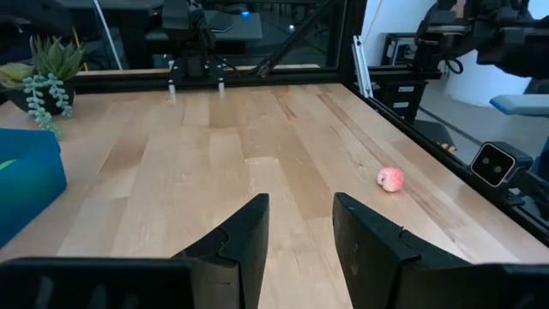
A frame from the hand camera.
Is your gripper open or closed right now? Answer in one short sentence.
My gripper is open, with a gap between its two fingers.
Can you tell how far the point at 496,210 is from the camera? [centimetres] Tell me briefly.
I'd estimate 32.4 cm.
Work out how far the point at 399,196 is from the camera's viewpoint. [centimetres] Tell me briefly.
The depth is 33.9 cm.
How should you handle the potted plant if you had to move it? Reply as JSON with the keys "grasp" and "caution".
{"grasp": "hold it by the pot, not the leaves", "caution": "keep it upright and avoid snagging the trailing stems"}
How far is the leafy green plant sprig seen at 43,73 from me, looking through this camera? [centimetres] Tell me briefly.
It's roughly 45.4 cm from the lens.
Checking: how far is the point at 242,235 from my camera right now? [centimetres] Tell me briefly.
It's 7.0 cm away.
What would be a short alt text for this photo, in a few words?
Pink object on a wooden worktable
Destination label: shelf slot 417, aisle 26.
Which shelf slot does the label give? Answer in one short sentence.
The label gives shelf slot 417.
